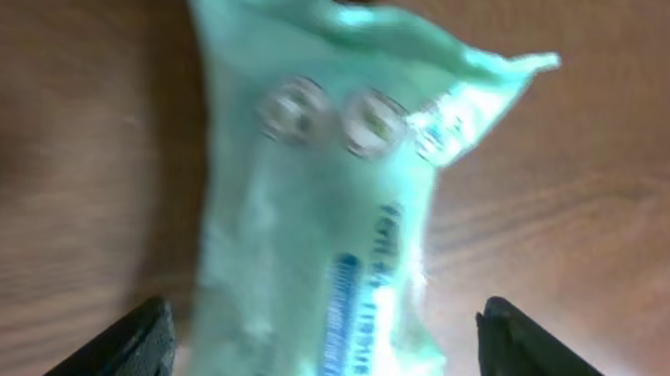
<question>Is the green packet less than 0.85 inches from the gripper's fingertips? (yes/no)</question>
<answer>No</answer>
